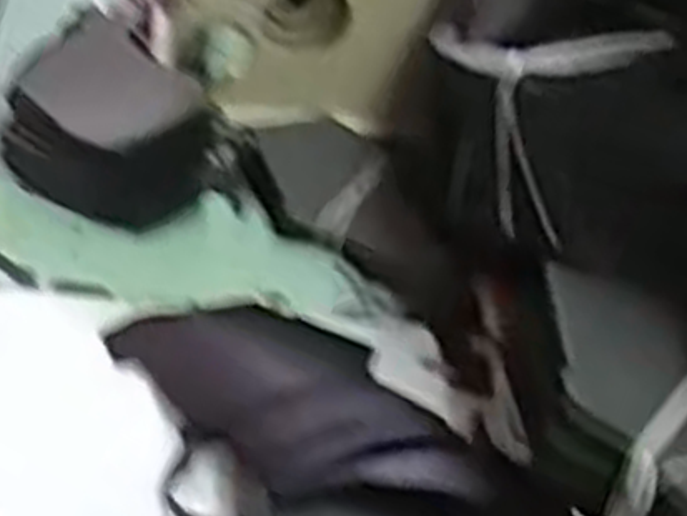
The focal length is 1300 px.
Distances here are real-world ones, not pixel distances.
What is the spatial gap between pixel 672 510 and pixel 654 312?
0.100 meters

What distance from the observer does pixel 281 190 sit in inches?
32.65

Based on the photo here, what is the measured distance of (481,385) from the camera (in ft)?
2.423

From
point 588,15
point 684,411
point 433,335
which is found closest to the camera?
point 684,411

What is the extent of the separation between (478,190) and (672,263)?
185 mm

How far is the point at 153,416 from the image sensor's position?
27.10 inches

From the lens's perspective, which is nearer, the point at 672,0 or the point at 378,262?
the point at 672,0

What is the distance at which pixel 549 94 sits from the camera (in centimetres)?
64.2

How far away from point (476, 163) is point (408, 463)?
226mm

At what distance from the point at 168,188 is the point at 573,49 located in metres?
0.259

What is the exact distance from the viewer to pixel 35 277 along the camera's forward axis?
755 mm

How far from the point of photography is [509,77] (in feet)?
2.235

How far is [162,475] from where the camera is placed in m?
0.665

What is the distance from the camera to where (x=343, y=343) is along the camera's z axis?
75.1 cm

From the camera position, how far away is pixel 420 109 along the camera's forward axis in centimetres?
84.3

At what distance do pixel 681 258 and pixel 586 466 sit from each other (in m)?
0.106

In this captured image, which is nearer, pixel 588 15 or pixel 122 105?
pixel 588 15

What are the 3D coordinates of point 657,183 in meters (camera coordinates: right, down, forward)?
(0.144, -0.034, 0.614)

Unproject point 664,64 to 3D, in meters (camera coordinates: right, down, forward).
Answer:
(0.147, -0.089, 0.618)

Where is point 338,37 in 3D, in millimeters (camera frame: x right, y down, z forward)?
(-4, -140, 838)

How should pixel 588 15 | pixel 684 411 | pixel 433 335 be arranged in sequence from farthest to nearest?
pixel 433 335 → pixel 588 15 → pixel 684 411

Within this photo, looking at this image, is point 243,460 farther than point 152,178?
No

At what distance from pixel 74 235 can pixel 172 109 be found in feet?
0.327
